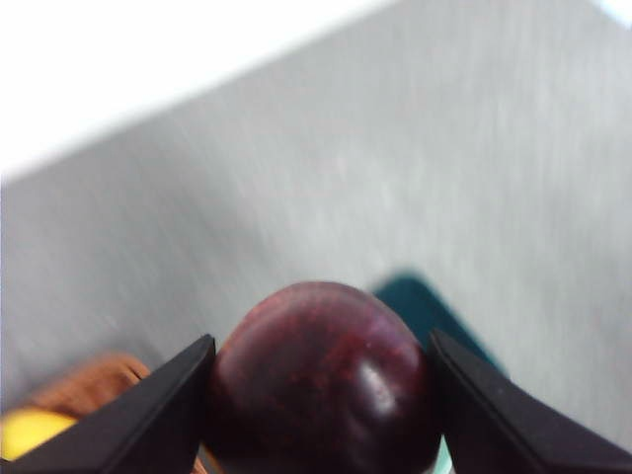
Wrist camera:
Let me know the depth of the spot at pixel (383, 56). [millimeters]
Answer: around 691 millimeters
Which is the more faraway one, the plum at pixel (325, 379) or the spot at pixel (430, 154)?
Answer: the spot at pixel (430, 154)
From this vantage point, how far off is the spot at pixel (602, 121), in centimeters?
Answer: around 65.9 centimeters
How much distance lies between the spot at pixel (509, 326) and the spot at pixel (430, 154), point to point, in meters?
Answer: around 0.245 meters
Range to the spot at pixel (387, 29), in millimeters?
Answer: around 720 millimeters
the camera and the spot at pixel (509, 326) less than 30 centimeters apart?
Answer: no
